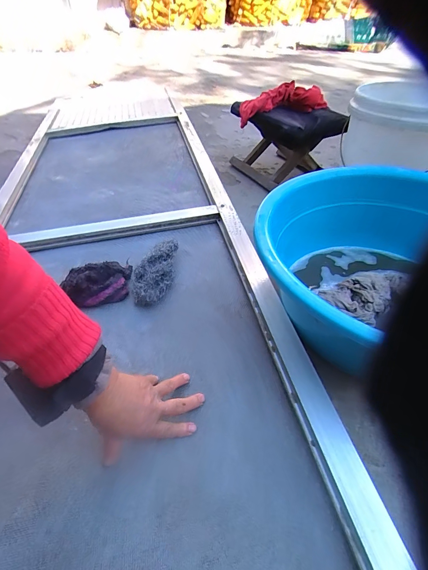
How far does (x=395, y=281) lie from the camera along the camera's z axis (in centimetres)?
60.9

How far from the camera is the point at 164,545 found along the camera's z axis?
12.94 inches

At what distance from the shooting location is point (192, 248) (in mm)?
704

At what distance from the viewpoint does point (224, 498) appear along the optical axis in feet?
1.18

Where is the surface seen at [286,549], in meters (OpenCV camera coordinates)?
(0.076, 0.279, 0.323)

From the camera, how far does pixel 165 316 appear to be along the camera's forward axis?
56.1 cm

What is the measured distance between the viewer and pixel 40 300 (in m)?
0.27

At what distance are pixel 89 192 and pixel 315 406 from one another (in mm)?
845

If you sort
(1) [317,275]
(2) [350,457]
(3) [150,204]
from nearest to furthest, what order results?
(2) [350,457]
(1) [317,275]
(3) [150,204]

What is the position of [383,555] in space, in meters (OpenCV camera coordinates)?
(0.163, 0.261, 0.295)

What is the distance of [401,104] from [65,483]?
910mm

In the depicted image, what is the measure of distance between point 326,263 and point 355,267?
58 mm

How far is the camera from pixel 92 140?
1.28 meters

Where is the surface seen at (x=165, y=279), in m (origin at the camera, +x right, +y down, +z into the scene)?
(-0.093, -0.010, 0.588)

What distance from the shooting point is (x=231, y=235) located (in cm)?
68.5

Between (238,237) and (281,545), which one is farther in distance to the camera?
(238,237)

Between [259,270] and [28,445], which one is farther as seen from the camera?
[259,270]

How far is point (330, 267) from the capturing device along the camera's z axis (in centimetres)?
64.8

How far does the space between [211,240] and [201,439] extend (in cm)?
44.0

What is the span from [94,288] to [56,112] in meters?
1.61

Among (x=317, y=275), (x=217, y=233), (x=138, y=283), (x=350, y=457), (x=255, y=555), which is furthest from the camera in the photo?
(x=217, y=233)

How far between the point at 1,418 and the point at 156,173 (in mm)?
811

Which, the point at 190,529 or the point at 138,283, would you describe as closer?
the point at 190,529
